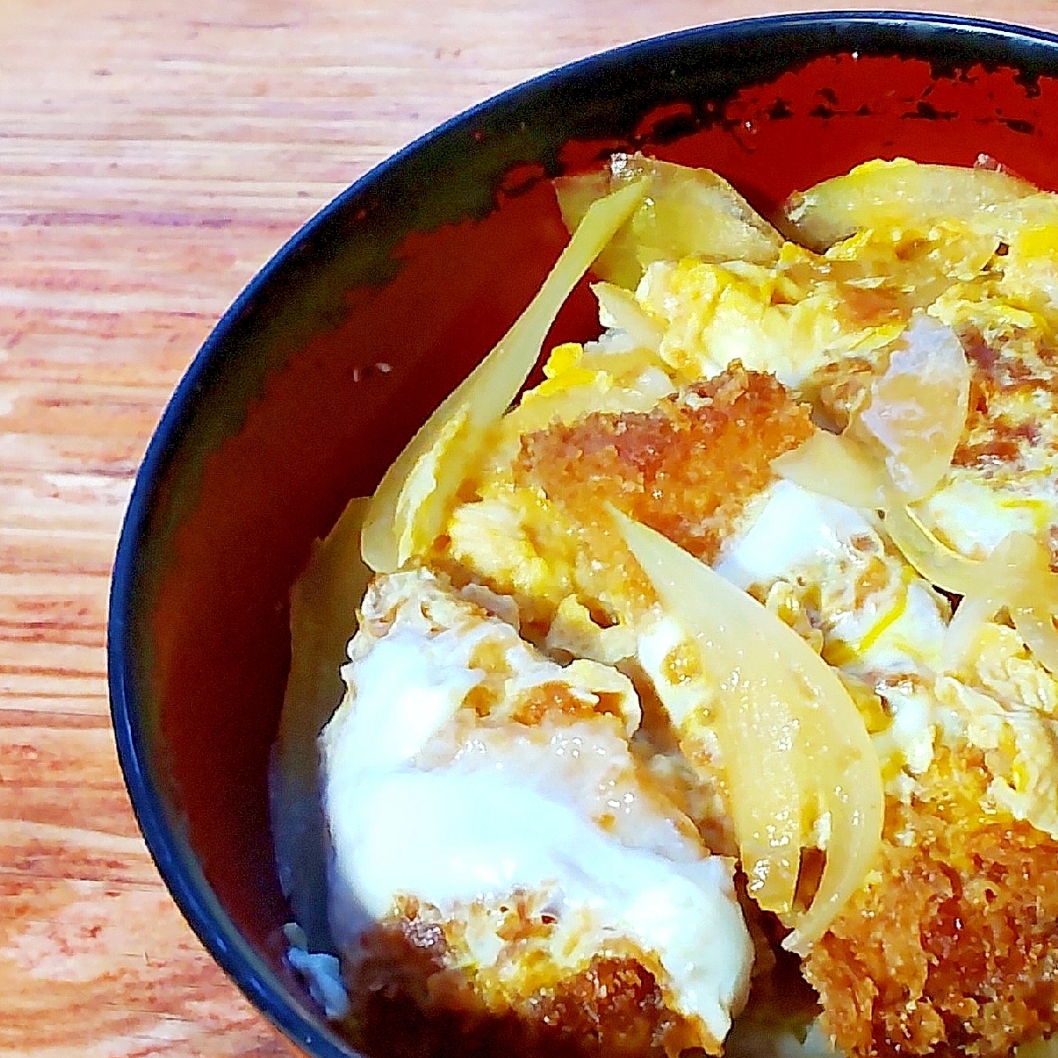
Relative to the camera, the point at (436, 875) sits at a depth of 0.224 metres.
Straight-line distance, the breaded pork cutlet at (943, 857) to the translucent onion strip at (310, 711): 0.075 metres.
By my estimate, the sliced onion at (774, 738) is 0.227 metres from the camera.
The camera is separated from the translucent onion strip at (310, 711) by 0.254 metres.
From the viewpoint of this photo, the breaded pork cutlet at (943, 857) is 0.223 metres away.
Along the camera's viewing axis, the cooked egg at (515, 802) is 0.224 metres out.
Ranking the point at (1044, 972) and the point at (726, 116) by depth, the farther comes out as the point at (726, 116).
